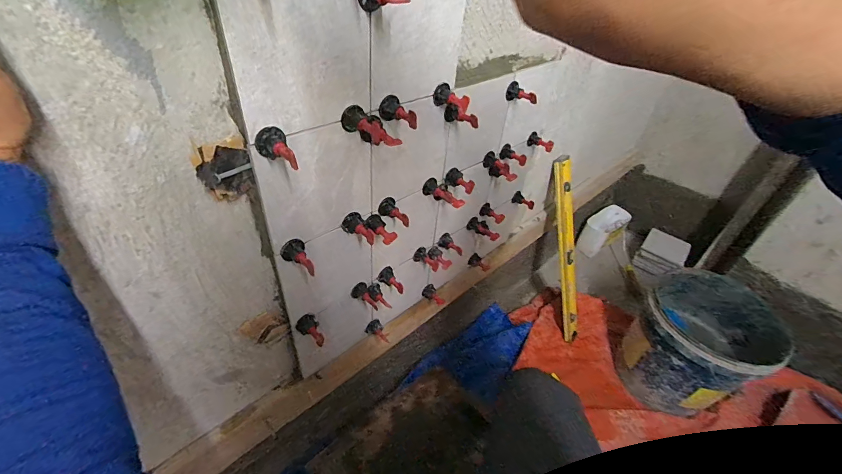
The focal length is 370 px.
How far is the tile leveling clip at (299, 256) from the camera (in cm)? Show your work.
Edge pixels: (280, 250), (314, 270)
Physical span ~ 4.9 cm
Apparent span = sqrt((314 - 280)**2 + (270 - 250)**2) = 39 px
Depth = focal length * physical span / apparent span = 370 * 4.9 / 39 = 46.5 cm
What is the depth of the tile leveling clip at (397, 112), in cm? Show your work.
Edge pixels: (378, 106), (417, 118)
Physical span ~ 4.8 cm
Apparent span = sqrt((417 - 378)**2 + (118 - 106)**2) = 41 px
Depth = focal length * physical span / apparent span = 370 * 4.8 / 41 = 43.3 cm
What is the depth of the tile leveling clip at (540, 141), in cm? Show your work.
Edge pixels: (528, 137), (552, 149)
Physical span ~ 5.6 cm
Apparent span = sqrt((552 - 528)**2 + (149 - 137)**2) = 27 px
Depth = focal length * physical span / apparent span = 370 * 5.6 / 27 = 76.7 cm
